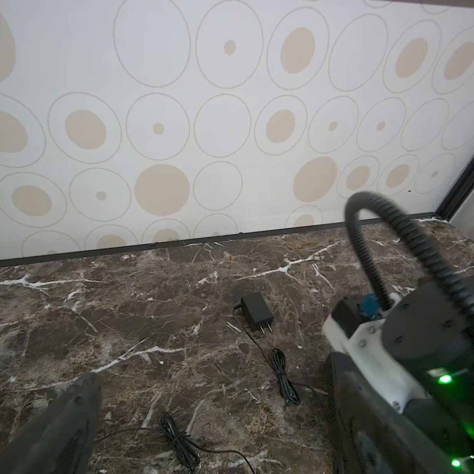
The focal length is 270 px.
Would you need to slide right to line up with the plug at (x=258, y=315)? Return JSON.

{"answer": true}

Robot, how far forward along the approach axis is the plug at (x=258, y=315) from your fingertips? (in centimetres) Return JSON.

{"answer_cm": 25.6}

